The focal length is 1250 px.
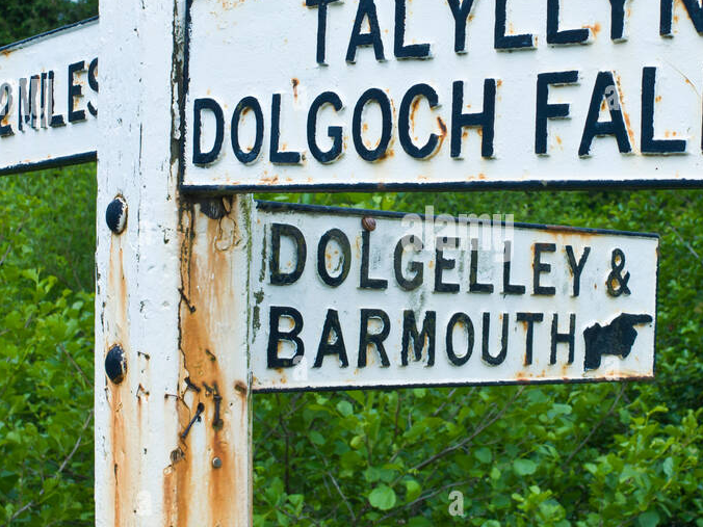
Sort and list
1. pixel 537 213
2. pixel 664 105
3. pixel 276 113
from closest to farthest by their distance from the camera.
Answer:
pixel 664 105 → pixel 276 113 → pixel 537 213

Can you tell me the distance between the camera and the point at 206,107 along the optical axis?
179 centimetres

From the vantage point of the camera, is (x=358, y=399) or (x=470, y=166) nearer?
(x=470, y=166)

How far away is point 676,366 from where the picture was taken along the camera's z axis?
223 inches

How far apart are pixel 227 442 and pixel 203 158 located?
40cm

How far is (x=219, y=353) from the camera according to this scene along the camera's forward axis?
5.84 ft

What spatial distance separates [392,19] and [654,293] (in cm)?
90

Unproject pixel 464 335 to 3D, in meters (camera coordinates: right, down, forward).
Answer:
(0.19, 0.12, 2.07)

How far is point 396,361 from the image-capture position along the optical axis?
78.3 inches

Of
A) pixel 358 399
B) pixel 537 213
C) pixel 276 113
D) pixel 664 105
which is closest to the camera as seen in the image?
pixel 664 105

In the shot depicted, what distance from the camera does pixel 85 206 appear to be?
953 centimetres

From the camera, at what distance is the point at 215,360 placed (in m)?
1.78

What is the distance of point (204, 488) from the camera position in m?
1.76

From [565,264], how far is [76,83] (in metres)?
0.88

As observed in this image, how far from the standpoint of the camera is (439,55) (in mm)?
1597

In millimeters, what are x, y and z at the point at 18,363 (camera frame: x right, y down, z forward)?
(-945, 285, 3644)

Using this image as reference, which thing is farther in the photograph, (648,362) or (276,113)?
(648,362)

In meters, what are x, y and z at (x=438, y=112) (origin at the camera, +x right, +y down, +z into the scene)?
(0.11, -0.19, 1.58)

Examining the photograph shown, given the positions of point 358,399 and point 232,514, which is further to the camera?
point 358,399

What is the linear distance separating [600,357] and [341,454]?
159 centimetres

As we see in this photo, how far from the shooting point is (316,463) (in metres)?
3.94

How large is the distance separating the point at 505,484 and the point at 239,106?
96.4 inches

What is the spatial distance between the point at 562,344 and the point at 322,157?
697 millimetres
